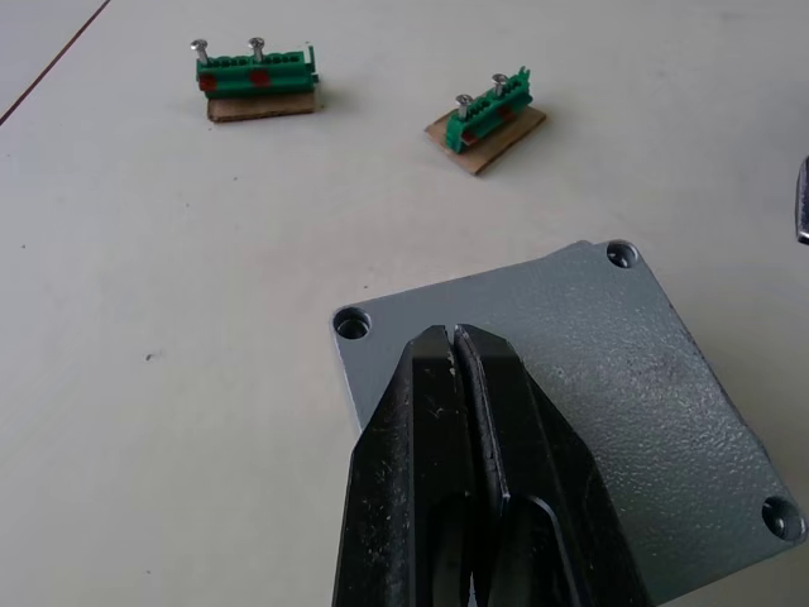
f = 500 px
estimated width of the green connector at [489, 110]: 0.5 inches.
